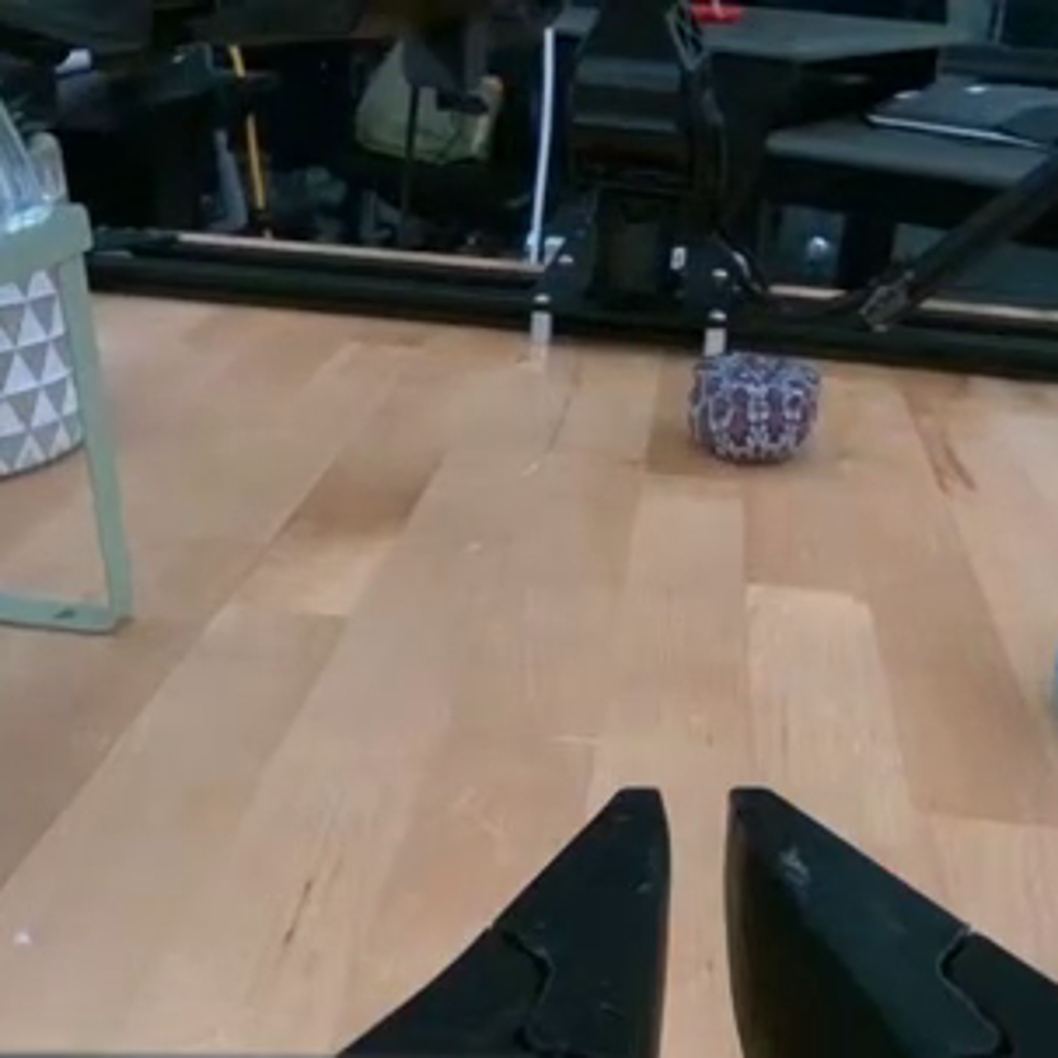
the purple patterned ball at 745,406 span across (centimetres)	6
